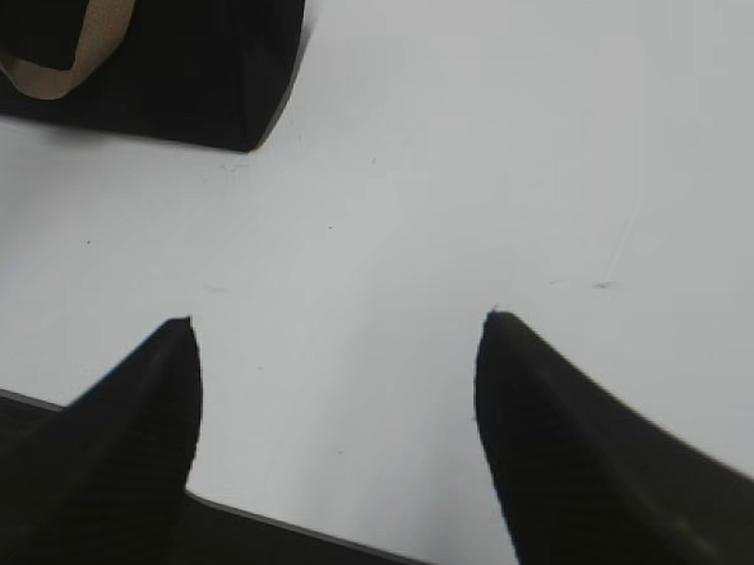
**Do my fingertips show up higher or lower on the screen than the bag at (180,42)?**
lower

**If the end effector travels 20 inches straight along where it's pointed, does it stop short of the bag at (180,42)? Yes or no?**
no

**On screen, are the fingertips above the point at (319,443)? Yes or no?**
yes

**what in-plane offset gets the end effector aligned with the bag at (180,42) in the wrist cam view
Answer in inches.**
left: 3.6 inches and up: 0.9 inches

